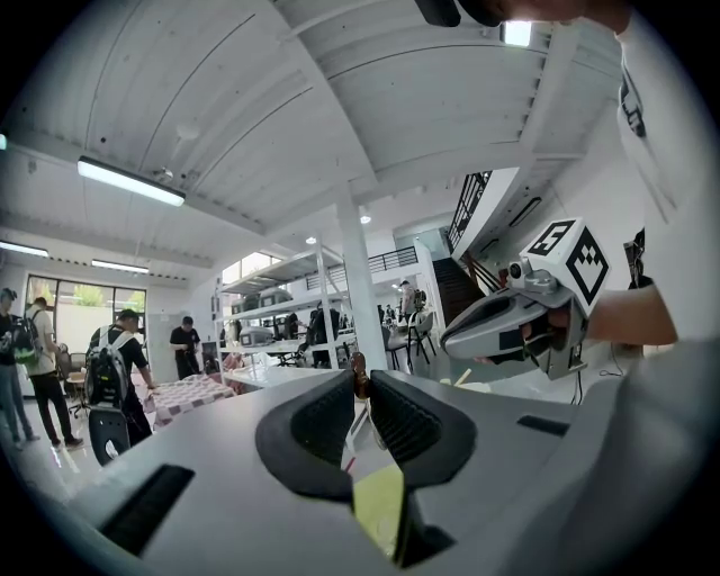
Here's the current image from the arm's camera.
point (263,332) depth value (feet) = 6.5
true distance point (343,140) to point (263,332) (feet) = 7.9
point (222,206) to point (384,185) dist (feet) = 7.3
point (343,140) range from camera (feet) = 4.6
depth to point (347,205) (feet) = 6.4
point (222,206) compared to point (477,156), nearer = point (477,156)
